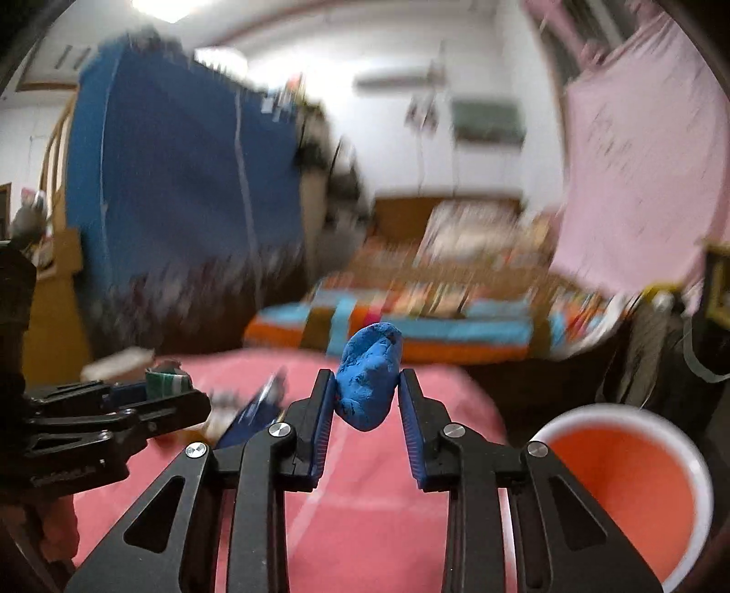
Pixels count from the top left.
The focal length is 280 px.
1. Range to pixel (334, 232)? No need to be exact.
Looks like 2256 mm.
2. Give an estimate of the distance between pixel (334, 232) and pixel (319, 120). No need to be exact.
Around 1273 mm.
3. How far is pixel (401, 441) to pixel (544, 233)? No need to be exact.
Straight line: 2126 mm.
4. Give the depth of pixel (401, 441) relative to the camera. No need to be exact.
Its depth is about 206 mm.
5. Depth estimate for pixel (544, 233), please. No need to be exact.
1735 mm.
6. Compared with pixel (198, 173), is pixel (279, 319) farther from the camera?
nope
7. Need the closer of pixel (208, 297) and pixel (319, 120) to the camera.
It looks like pixel (208, 297) is nearer.
